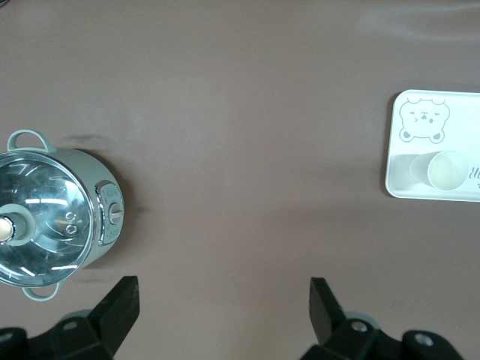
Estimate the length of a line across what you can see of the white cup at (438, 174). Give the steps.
Actual size ≈ 6.8 cm
Edge pixels: (438, 151), (438, 189)
Size in the image = 189 - 151 = 38 px
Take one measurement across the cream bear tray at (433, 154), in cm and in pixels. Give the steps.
Actual size ≈ 22.2 cm
Edge pixels: (432, 199), (437, 91)
Size in the image = sqrt((437 - 432)^2 + (199 - 91)^2) = 108 px
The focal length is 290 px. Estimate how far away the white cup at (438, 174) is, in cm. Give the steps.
Depth = focal length * actual size / size in the image = 290 * 6.8 / 38 = 51.9 cm
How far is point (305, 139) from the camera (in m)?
0.607
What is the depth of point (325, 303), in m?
0.124
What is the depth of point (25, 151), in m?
0.485
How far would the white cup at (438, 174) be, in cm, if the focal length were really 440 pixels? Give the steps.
Depth = focal length * actual size / size in the image = 440 * 6.8 / 38 = 78.7 cm
